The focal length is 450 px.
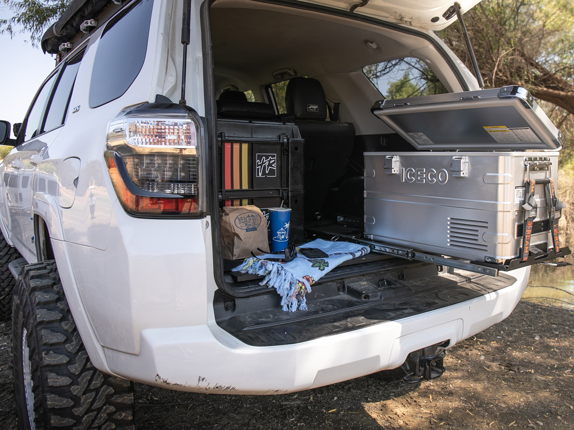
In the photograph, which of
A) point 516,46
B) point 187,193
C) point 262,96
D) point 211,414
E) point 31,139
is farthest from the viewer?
point 516,46

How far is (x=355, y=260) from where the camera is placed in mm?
2297

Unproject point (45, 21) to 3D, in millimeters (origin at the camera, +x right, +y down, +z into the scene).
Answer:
(-3808, -3058, 7065)

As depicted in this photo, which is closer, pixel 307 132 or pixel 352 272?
pixel 352 272

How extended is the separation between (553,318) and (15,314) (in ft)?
14.0

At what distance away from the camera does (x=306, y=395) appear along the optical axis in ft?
8.84

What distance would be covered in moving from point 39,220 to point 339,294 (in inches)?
64.1

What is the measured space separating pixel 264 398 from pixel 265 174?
1.34 metres

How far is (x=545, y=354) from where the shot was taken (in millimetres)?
3341

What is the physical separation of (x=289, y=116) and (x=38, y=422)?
101 inches

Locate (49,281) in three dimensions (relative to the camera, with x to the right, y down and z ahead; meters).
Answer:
(-1.02, 0.29, 1.94)

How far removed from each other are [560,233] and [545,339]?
4852 mm

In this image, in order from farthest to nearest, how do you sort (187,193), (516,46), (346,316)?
(516,46) → (346,316) → (187,193)

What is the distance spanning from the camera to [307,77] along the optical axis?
12.4 feet

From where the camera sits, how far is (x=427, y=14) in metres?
2.60

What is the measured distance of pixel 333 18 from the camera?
2.58 metres

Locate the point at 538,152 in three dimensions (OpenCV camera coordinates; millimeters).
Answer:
(1201, -298, 2148)

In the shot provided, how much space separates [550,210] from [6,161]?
379 centimetres

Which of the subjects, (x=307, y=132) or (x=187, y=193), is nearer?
(x=187, y=193)

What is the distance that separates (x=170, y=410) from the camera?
2.50m

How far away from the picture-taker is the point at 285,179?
2787 mm

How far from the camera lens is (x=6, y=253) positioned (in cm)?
367

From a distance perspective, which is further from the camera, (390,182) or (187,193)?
(390,182)
